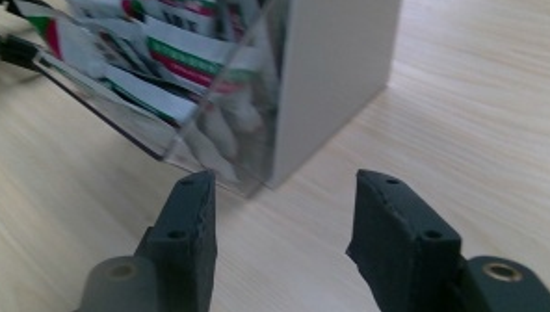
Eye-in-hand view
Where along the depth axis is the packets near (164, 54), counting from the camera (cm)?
~19.4 cm
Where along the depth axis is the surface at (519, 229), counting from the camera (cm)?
~21.9 cm
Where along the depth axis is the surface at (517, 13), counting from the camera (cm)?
~35.2 cm
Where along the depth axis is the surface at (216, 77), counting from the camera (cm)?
~17.5 cm
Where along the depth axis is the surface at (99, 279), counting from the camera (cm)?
~6.4 cm
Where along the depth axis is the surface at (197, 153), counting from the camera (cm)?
~20.0 cm
